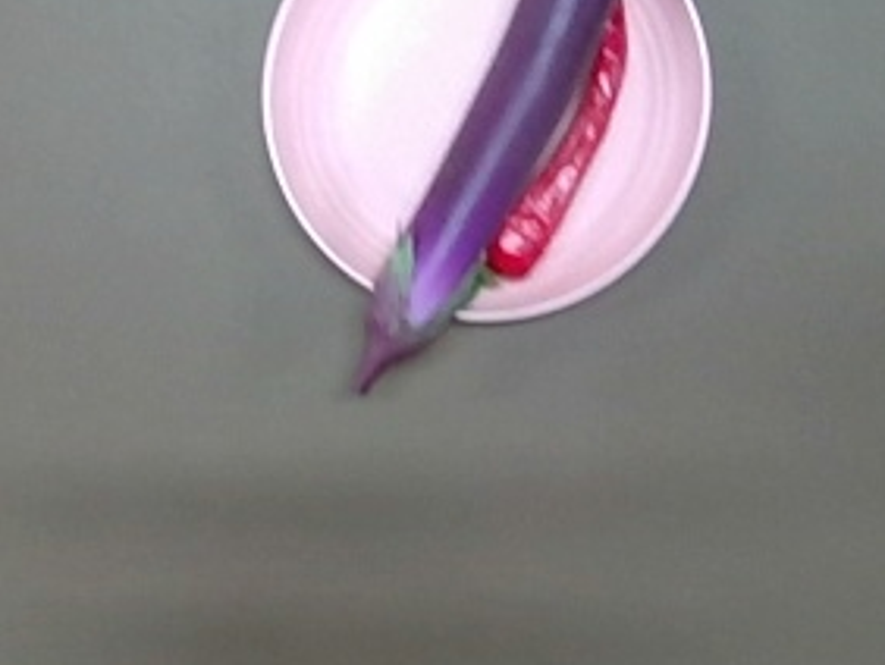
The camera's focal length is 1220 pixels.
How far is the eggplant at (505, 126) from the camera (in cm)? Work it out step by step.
Real span ≈ 3.8 cm
Endpoints: (468, 109), (551, 148)
Span in pixels = √((551 − 468)² + (148 − 109)²) = 92 px
Depth = focal length × real span / span in pixels = 1220 × 3.8 / 92 = 50.4 cm
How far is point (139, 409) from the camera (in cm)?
58.3
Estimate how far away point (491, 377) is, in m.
0.571
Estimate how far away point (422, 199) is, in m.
0.518
